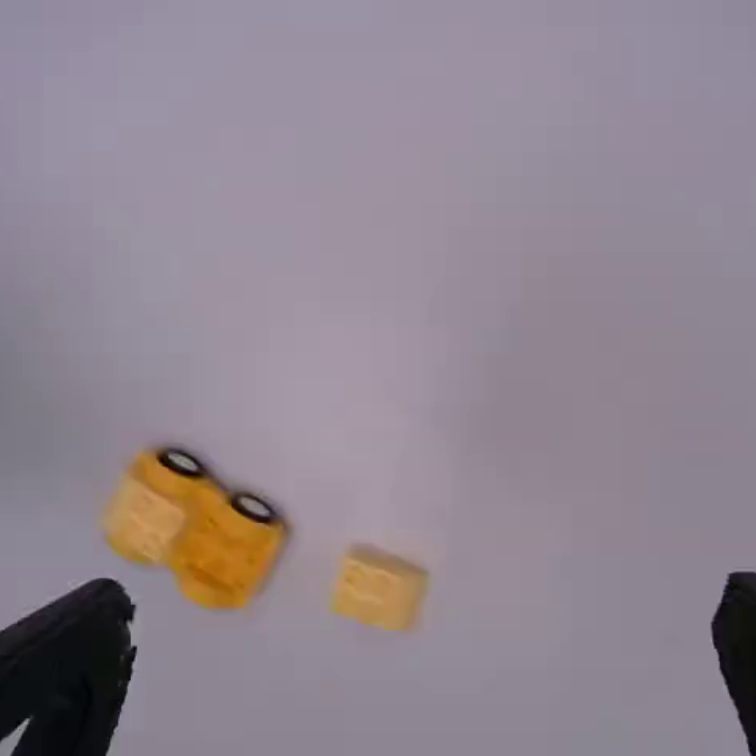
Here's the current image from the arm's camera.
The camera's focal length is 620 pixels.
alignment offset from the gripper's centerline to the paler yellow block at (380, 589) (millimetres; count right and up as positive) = [-25, -174]
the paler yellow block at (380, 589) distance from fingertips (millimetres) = 255
